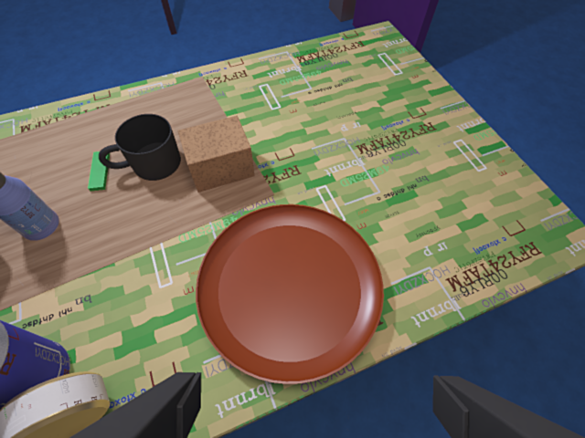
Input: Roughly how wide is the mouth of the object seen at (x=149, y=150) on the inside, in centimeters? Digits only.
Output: 7
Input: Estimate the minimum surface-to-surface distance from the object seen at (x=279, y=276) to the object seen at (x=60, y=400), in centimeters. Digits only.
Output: 10
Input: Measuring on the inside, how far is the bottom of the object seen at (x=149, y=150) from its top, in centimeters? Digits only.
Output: 6
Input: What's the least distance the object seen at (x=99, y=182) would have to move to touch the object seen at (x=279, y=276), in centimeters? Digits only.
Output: 19
